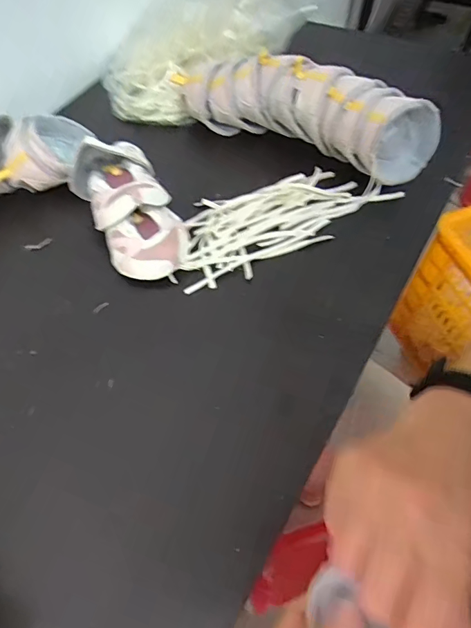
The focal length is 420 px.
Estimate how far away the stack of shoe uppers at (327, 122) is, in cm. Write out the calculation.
Edge pixels: (171, 76), (432, 156)
Real size ≈ 36.7 cm
Size in the image = √((432 − 171)² + (156 − 76)²) = 273 px
Distance = focal length × real size / size in the image = 420 × 36.7 / 273 = 56.5 cm
